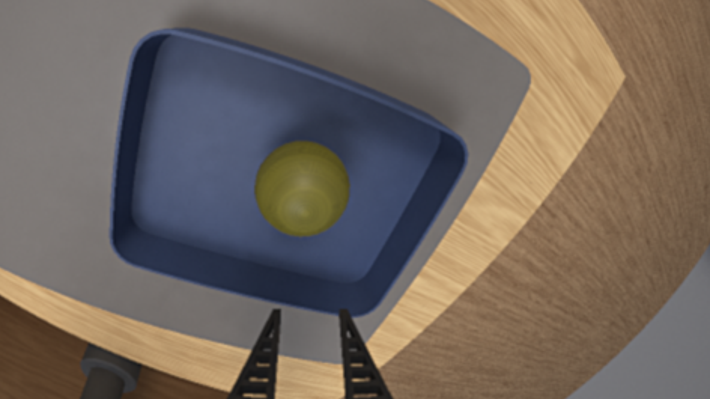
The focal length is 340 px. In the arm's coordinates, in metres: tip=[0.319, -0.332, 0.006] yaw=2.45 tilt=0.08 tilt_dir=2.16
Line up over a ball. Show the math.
Ball: pixel (301, 188)
Going straight down, the gripper lands at: (300, 214)
Gap right in the image ≈ 0.002 m
Gap up in the image ≈ 0.016 m
Image right, in the arm's axes = (cos(yaw), sin(yaw)) = (cos(2.45), sin(2.45)) = (-0.770, 0.638)
Image up, in the arm's axes = (-sin(yaw), cos(yaw)) = (-0.638, -0.770)
Move = gap right × image right + gap up × image up = 0.002 × (-0.770, 0.638) + 0.016 × (-0.638, -0.770) = (-0.012, -0.011) m
New position = tip + move = (0.319, -0.332) + (-0.012, -0.011) = (0.307, -0.343) m
Distance to move = √((-0.012)² + (-0.011)²) = 0.016 m
Already lined up (within 0.02 m)? 0.016 < 0.02, so yes
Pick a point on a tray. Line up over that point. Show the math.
Tray: pixel (215, 154)
Going straight down, the gripper lands at: (300, 214)
Gap right in the image ≈ -0.062 m
Gap up in the image ≈ 0.016 m
Image right, in the arm's axes = (cos(yaw), sin(yaw)) = (cos(2.45), sin(2.45)) = (-0.770, 0.638)
Image up, in the arm's axes = (-sin(yaw), cos(yaw)) = (-0.638, -0.770)
Move = gap right × image right + gap up × image up = -0.062 × (-0.770, 0.638) + 0.016 × (-0.638, -0.770) = (0.038, -0.052) m
New position = tip + move = (0.319, -0.332) + (0.038, -0.052) = (0.357, -0.384) m
Distance to move = √(0.038² + (-0.052)²) = 0.064 m
Already lined up (within 0.02 m)? 0.064 ≥ 0.02, so no
